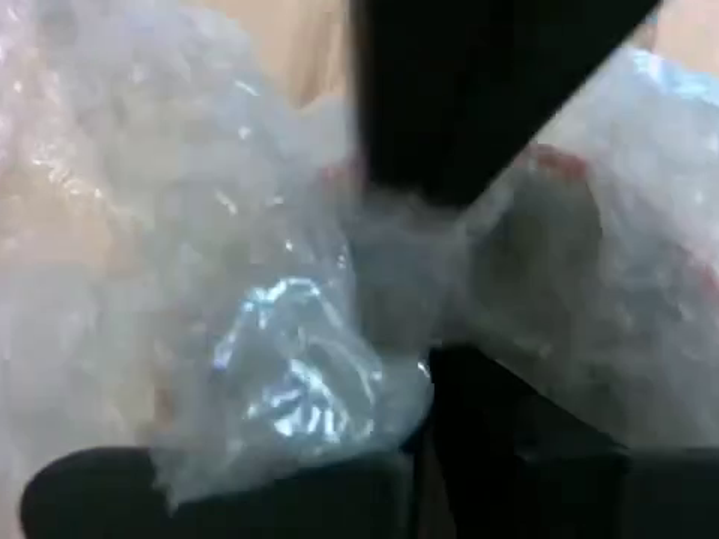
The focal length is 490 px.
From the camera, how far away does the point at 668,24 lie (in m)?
0.14

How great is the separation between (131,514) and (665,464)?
0.130 feet

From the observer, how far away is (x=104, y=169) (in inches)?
5.56

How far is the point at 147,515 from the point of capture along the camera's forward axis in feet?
0.12

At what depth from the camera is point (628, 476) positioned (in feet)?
0.11

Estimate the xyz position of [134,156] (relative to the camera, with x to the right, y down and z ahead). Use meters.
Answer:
(-0.064, -0.032, 0.142)

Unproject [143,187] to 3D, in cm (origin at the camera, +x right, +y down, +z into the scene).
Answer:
(-6.1, -2.3, 14.1)

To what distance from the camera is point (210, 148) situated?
0.468ft

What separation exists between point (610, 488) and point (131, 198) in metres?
0.14

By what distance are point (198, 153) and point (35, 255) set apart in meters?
0.05

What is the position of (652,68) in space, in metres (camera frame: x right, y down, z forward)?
(0.090, -0.062, 0.141)

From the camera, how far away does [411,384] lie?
75 mm

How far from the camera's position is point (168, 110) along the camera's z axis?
14.6 centimetres

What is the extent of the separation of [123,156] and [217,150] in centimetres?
2.6

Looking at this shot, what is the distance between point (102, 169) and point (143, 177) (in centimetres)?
1.1

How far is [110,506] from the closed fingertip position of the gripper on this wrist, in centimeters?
8.0

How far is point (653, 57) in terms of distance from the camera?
141mm

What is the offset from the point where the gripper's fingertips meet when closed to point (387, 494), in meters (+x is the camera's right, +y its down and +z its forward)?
(-0.017, -0.002, -0.073)

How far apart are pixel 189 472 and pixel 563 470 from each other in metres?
0.03

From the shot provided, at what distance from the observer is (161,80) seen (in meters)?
0.15
